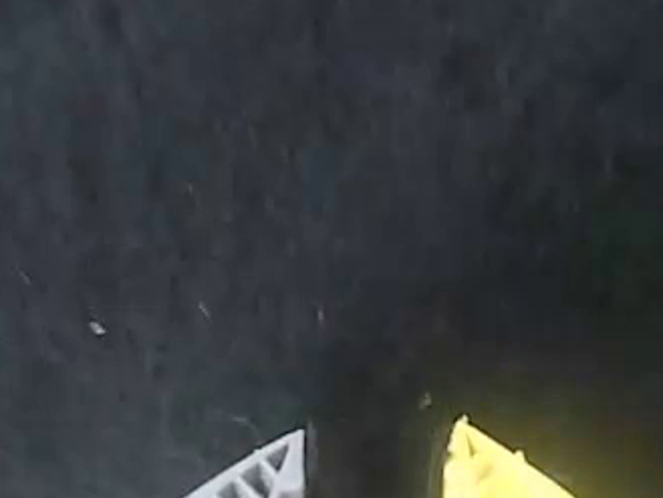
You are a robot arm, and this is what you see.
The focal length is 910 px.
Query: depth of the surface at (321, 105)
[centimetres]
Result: 12.6 cm
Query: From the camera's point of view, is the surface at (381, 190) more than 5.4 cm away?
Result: yes
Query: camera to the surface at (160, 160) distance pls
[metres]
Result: 0.128 m
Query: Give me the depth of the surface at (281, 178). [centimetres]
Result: 12.7 cm
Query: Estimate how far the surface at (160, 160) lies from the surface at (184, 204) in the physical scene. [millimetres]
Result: 7 mm
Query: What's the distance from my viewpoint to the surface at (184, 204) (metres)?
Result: 0.128 m
